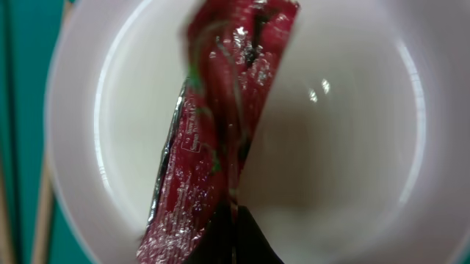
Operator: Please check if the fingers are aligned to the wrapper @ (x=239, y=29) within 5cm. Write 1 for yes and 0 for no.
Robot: 0
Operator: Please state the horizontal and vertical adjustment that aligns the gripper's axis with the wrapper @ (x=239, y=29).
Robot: 0.3cm to the right; 6.8cm up
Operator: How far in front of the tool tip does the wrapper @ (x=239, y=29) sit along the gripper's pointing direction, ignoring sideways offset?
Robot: around 4.9cm
